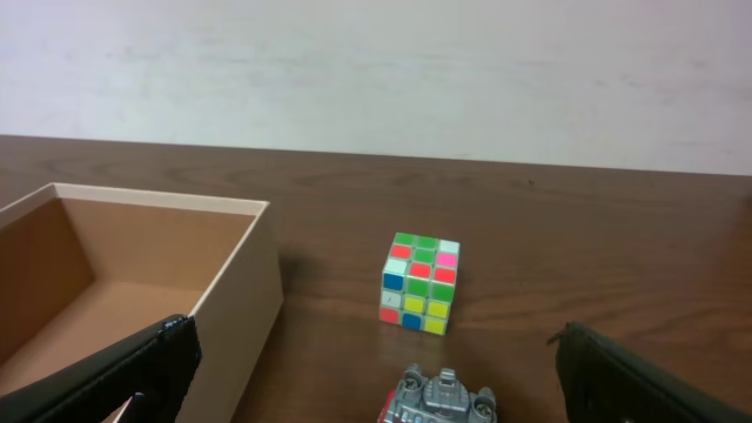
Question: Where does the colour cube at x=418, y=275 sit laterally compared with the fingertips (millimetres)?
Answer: 33 millimetres to the right

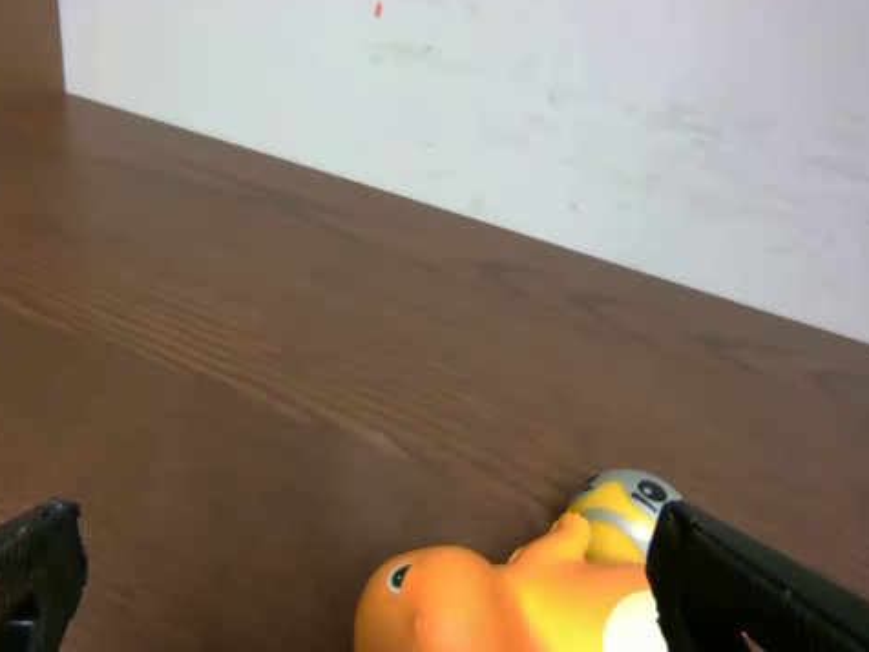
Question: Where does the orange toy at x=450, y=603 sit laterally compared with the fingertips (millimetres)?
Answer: 31 millimetres to the right

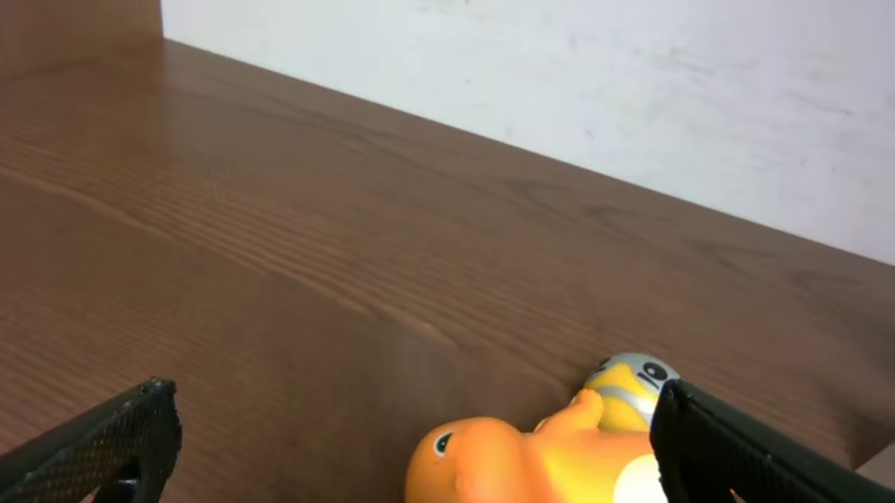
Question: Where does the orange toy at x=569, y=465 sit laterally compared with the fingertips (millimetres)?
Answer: 69 millimetres to the right

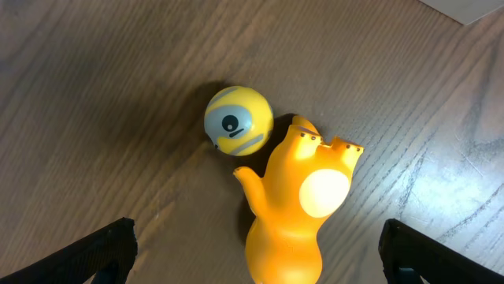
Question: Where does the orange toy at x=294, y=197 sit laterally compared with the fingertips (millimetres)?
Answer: 30 millimetres to the right

